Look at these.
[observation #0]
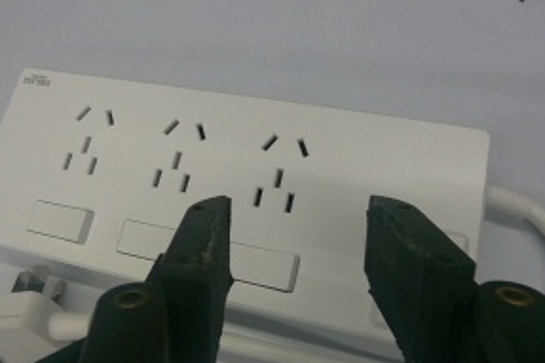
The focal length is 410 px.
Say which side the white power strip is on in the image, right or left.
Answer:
Left.
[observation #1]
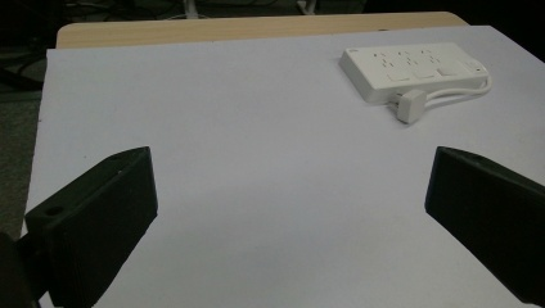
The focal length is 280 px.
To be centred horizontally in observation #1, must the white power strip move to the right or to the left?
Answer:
Left.
